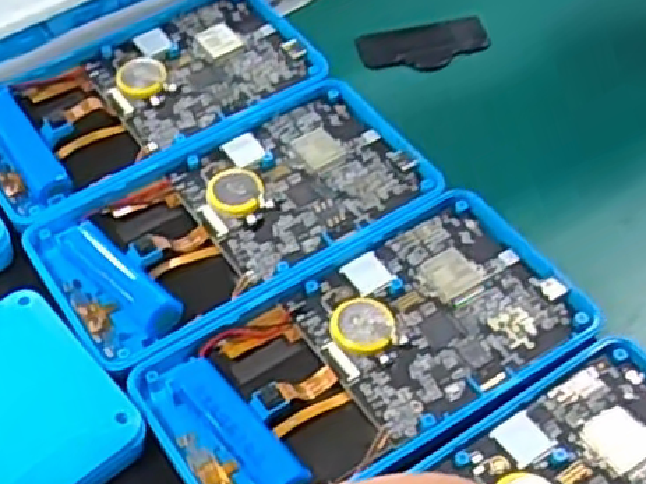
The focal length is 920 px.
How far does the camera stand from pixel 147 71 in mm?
363

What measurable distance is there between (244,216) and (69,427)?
101 millimetres

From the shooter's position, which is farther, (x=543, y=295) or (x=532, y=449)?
(x=543, y=295)

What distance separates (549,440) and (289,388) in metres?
0.077

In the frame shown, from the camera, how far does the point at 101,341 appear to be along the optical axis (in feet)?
0.973

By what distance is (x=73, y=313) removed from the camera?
29.8 centimetres

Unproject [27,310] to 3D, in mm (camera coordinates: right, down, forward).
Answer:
(-96, 22, 288)

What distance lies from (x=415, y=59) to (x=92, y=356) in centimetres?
19.9

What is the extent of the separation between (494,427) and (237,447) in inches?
3.06

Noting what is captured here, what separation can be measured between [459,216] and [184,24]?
143mm

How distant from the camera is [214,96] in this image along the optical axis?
14.15 inches

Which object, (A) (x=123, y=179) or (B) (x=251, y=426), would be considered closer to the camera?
(B) (x=251, y=426)

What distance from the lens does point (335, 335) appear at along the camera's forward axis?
29.8 centimetres

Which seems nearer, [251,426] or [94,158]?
[251,426]

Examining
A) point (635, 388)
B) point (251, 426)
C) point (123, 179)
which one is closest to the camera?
point (251, 426)

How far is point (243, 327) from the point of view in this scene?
299 mm

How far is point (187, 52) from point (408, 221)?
0.119m

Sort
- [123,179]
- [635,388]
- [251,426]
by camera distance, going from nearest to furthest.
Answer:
[251,426]
[635,388]
[123,179]

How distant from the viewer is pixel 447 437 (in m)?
0.278

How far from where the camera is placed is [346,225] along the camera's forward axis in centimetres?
32.6

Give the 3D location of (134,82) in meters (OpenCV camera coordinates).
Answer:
(-0.075, -0.063, 0.360)

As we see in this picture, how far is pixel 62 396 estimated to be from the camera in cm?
27.0

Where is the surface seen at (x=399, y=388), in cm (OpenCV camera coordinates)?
(2.3, 4.5, 28.8)
